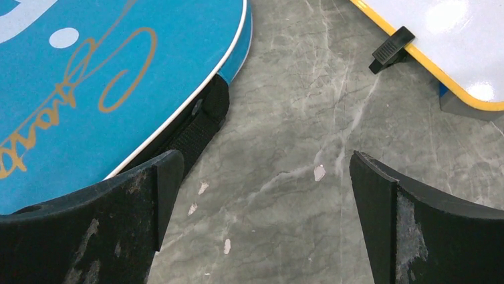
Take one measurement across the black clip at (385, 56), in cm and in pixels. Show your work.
True span ≈ 4.1 cm
Endpoints: (371, 70), (411, 33)
Span in pixels = √((411 − 371)² + (70 − 33)²) = 54 px
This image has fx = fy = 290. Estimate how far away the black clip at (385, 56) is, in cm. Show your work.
Depth = focal length × true span ÷ span in pixels = 290 × 4.1 ÷ 54 = 22.0 cm
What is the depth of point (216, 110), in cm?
20.1
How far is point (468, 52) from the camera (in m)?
0.200
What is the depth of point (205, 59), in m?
0.203
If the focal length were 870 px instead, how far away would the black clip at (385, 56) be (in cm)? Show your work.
Depth = focal length × true span ÷ span in pixels = 870 × 4.1 ÷ 54 = 66.1 cm
